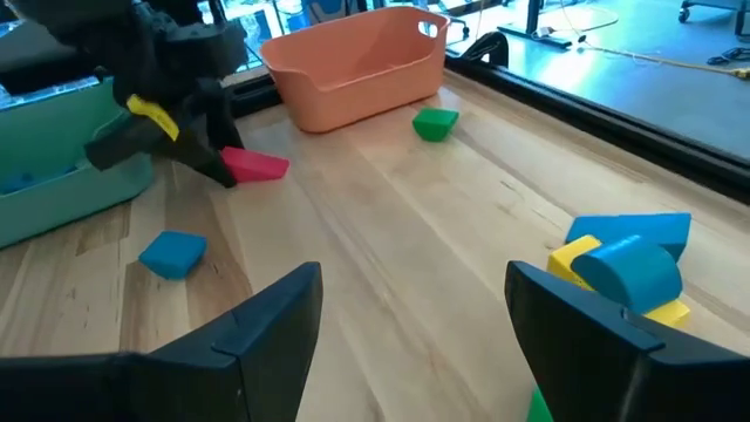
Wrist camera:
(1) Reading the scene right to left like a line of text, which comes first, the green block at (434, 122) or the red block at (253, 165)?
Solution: the green block
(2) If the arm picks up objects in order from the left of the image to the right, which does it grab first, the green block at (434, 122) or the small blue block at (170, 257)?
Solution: the small blue block
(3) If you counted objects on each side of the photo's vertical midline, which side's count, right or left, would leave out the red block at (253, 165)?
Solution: right
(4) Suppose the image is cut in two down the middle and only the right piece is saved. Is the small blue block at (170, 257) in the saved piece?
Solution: no
